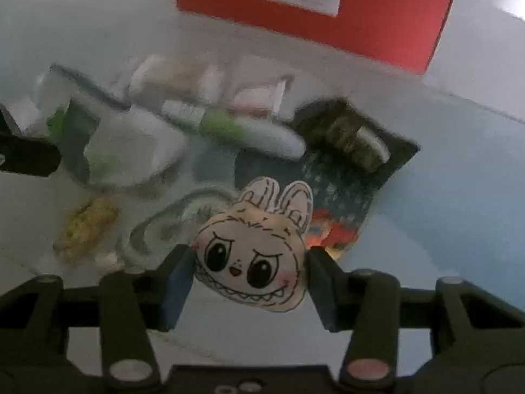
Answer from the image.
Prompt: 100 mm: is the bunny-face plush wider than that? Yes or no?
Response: no

